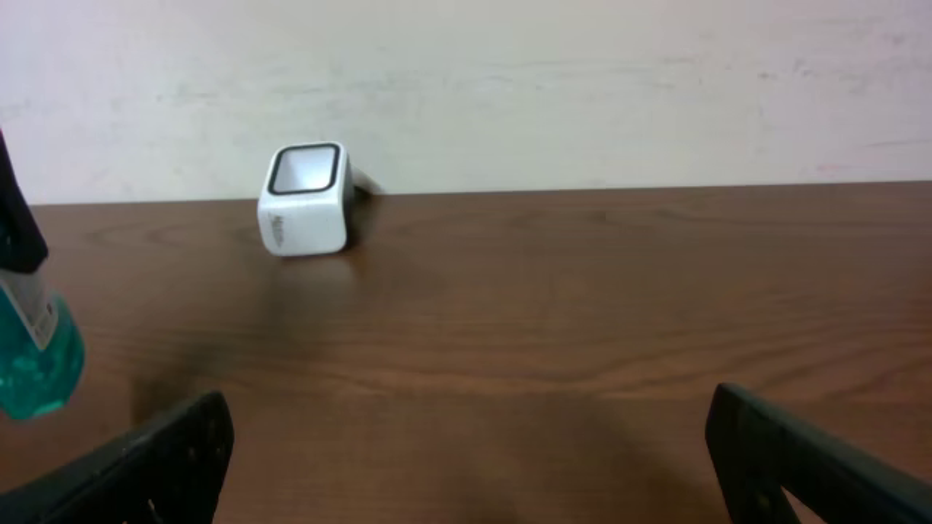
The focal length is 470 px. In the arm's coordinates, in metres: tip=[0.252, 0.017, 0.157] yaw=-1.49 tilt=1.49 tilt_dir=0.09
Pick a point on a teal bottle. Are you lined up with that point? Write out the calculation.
Teal bottle: at (40, 336)
Spot straight below the gripper: below the picture
Error right in the picture ≈ -0.223 m
Error up in the picture ≈ 0.123 m
Picture right, in the arm's axes = (cos(yaw), sin(yaw)) = (cos(-1.49), sin(-1.49)) = (0.081, -0.997)
Picture up, in the arm's axes = (-sin(yaw), cos(yaw)) = (0.997, 0.081)
Move = error right × picture right + error up × picture up = -0.223 × (0.081, -0.997) + 0.123 × (0.997, 0.081) = (0.105, 0.232) m
New position = tip + move = (0.252, 0.017) + (0.105, 0.232) = (0.357, 0.249) m
Length of the move = √(0.105² + 0.232²) = 0.255 m
Lined up (within 0.02 m)? 0.255 ≥ 0.02, so no
